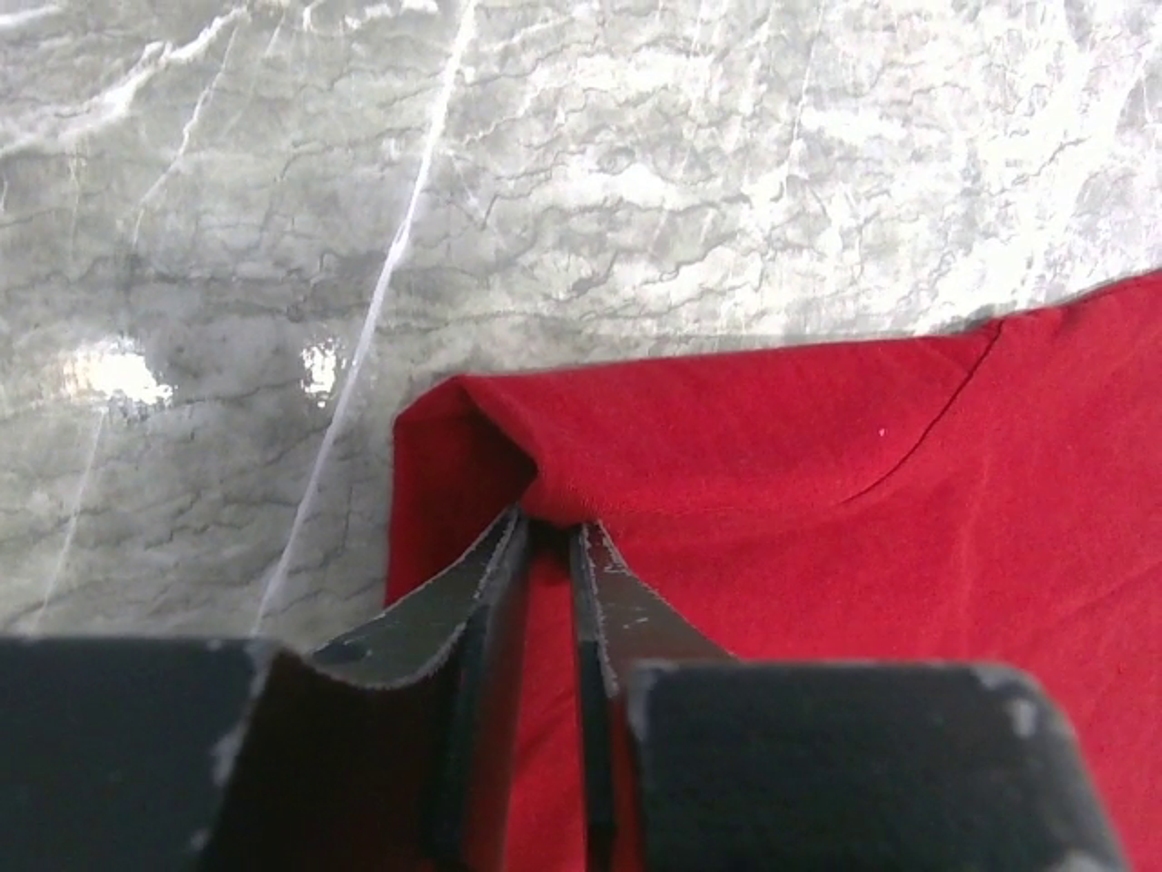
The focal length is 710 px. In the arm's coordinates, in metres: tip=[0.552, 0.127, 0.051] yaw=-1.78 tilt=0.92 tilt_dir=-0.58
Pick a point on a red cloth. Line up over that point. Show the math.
Red cloth: at (946, 495)
Spot straight below the gripper: (544, 522)
Gap right in the picture ≈ 0.150 m
Gap up in the picture ≈ -0.003 m
Picture right, in the arm's axes = (cos(yaw), sin(yaw)) = (cos(-1.78), sin(-1.78)) = (-0.208, -0.978)
Picture up, in the arm's axes = (-sin(yaw), cos(yaw)) = (0.978, -0.208)
Move = gap right * picture right + gap up * picture up = 0.150 * (-0.208, -0.978) + (-0.003) * (0.978, -0.208) = (-0.034, -0.146) m
New position = tip + move = (0.552, 0.127) + (-0.034, -0.146) = (0.518, -0.019) m
Length of the move = sqrt((-0.034)^2 + (-0.146)^2) = 0.150 m
Lined up before moving (within 0.02 m)? 0.150 >= 0.02, so no
